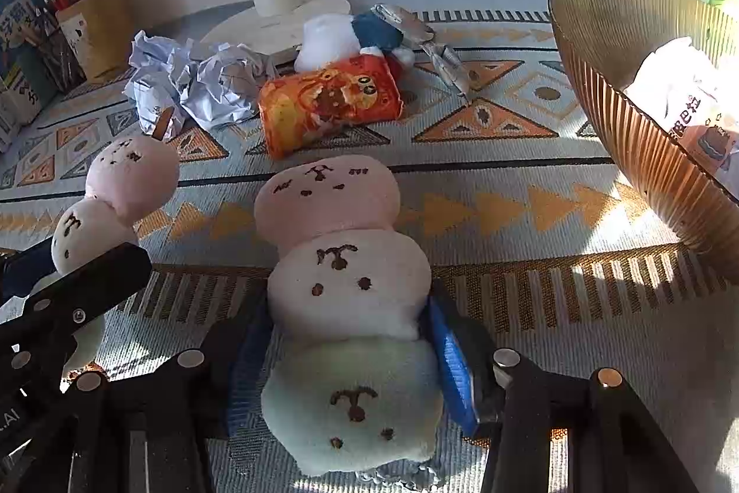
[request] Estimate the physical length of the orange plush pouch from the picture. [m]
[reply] about 0.081 metres
